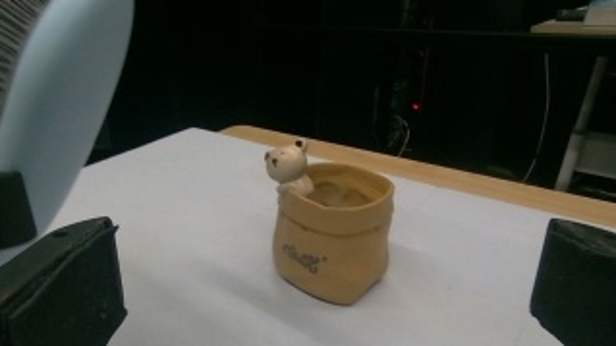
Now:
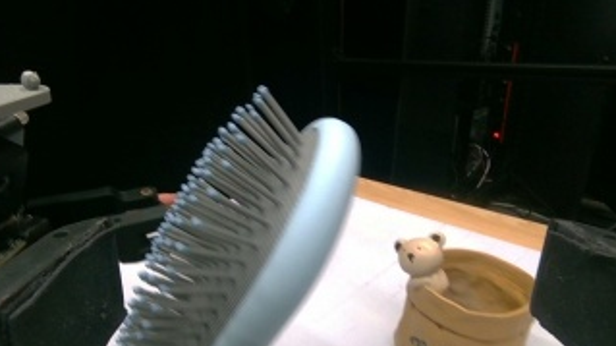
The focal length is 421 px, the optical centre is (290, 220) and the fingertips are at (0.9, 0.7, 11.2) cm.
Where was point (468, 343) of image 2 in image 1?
[328, 240]
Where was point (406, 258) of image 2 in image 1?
[271, 163]
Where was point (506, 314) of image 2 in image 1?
[358, 207]
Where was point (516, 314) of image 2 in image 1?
[367, 206]
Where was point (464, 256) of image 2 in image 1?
[334, 168]
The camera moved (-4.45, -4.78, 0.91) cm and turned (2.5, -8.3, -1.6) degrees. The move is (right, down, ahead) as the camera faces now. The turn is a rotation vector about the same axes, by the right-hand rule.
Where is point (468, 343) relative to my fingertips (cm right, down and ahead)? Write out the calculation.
In image 1: (328, 240)
Lens distortion: small
Without the rotation = (328, 240) rotated by (-2.5, 8.3, 1.6) degrees = (390, 261)
Disparity in y = 261 − 343 = -82 px
Pixels from centre = 261 − 220 = 41 px
Depth = (focal length × move down − pixels from centre × move ahead) / disparity = (421 × (-4.78) − 41 × 0.91) / (-82) = (-2012.38 − 37.31) / (-82) = -2049.69 / (-82) = 25.0 cm
Right of the camera = (x − centre x) × depth / focal length = (468 − 290) × 25.0 / 421 = 10.6 cm
Down from the camera = (y − centre y) × depth / focal length = (343 − 220) × 25.0 / 421 = 7.3 cm
From the fingertips = (right, down, depth) − fingertips = (10.6, 7.3, 25.0) − (0.9, 0.7, 11.2) = (9.7, 6.6, 13.8) cm
Between the fingers? no
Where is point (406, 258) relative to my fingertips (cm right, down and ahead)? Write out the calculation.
In image 1: (271, 163)
Lens distortion: small
Without the rotation = (271, 163) rotated by (-2.5, 8.3, 1.6) degrees = (333, 182)
Disparity in y = 182 − 258 = -76 px
Pixels from centre = 182 − 220 = -38 px
Depth = (focal length × move down − pixels from centre × move ahead) / disparity = (421 × (-4.78) − (-38) × 0.91) / (-76) = (-2012.38 − (-34.58)) / (-76) = -1977.8 / (-76) = 26.0 cm
Right of the camera = (x − centre x) × depth / focal length = (406 − 290) × 26.0 / 421 = 7.2 cm
Down from the camera = (y − centre y) × depth / focal length = (258 − 220) × 26.0 / 421 = 2.3 cm
From the fingertips = (right, down, depth) − fingertips = (7.2, 2.3, 26.0) − (0.9, 0.7, 11.2) = (6.3, 1.6, 14.8) cm
Between the fingers? no
